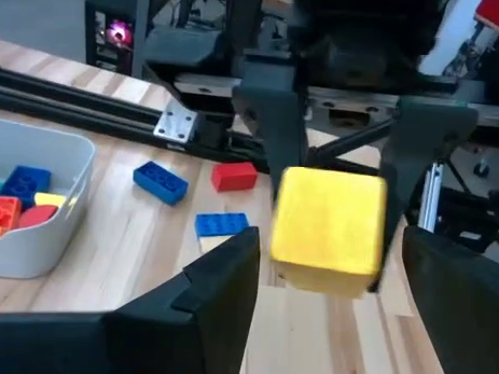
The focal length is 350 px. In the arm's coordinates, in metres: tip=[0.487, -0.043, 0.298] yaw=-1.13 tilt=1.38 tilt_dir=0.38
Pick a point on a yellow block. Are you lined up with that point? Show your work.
Yellow block: pixel (328, 233)
Going straight down, the gripper lands at: (330, 244)
Error right in the image ≈ -0.004 m
Error up in the image ≈ -0.006 m, after correcting for the viewing angle (in raw pixels, the point is above the landing spot)
Image right, in the arm's axes = (cos(yaw), sin(yaw)) = (cos(-1.13), sin(-1.13)) = (0.427, -0.904)
Image up, in the arm's axes = (-sin(yaw), cos(yaw)) = (0.904, 0.427)
Move = error right · image right + error up · image up = -0.004 · (0.427, -0.904) + (-0.006) · (0.904, 0.427) = (-0.007, 0.001) m
Target = tip + move = (0.487, -0.043) + (-0.007, 0.001) = (0.480, -0.042) m
Length of the move = √((-0.007)² + 0.001²) = 0.007 m
Lined up (within 0.02 m)? 0.007 < 0.02, so yes
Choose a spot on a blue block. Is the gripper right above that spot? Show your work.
Blue block: pixel (152, 178)
Going straight down, the gripper lands at: (330, 244)
Error right in the image ≈ -0.144 m
Error up in the image ≈ 0.314 m
Image right, in the arm's axes = (cos(yaw), sin(yaw)) = (cos(-1.13), sin(-1.13)) = (0.427, -0.904)
Image up, in the arm's axes = (-sin(yaw), cos(yaw)) = (0.904, 0.427)
Move = error right · image right + error up · image up = -0.144 · (0.427, -0.904) + 0.314 · (0.904, 0.427) = (0.222, 0.264) m
Target = tip + move = (0.487, -0.043) + (0.222, 0.264) = (0.709, 0.221) m
Length of the move = √(0.222² + 0.264²) = 0.345 m
Lined up (within 0.02 m)? 0.345 ≥ 0.02, so no
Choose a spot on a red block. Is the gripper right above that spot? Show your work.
Red block: pixel (234, 176)
Going straight down, the gripper lands at: (330, 244)
Error right in the image ≈ -0.041 m
Error up in the image ≈ 0.356 m
Image right, in the arm's axes = (cos(yaw), sin(yaw)) = (cos(-1.13), sin(-1.13)) = (0.427, -0.904)
Image up, in the arm's axes = (-sin(yaw), cos(yaw)) = (0.904, 0.427)
Move = error right · image right + error up · image up = -0.041 · (0.427, -0.904) + 0.356 · (0.904, 0.427) = (0.304, 0.189) m
Target = tip + move = (0.487, -0.043) + (0.304, 0.189) = (0.791, 0.146) m
Length of the move = √(0.304² + 0.189²) = 0.358 m
Lined up (within 0.02 m)? 0.358 ≥ 0.02, so no
